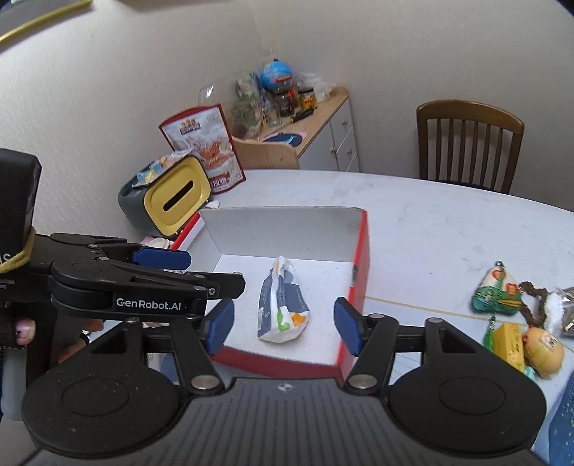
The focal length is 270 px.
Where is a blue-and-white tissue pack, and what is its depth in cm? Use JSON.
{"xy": [283, 305], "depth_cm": 31.8}
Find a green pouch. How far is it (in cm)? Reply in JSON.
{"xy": [496, 292], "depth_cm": 26.3}
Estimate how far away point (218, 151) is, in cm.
61.4
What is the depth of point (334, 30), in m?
0.827
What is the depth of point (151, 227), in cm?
53.5
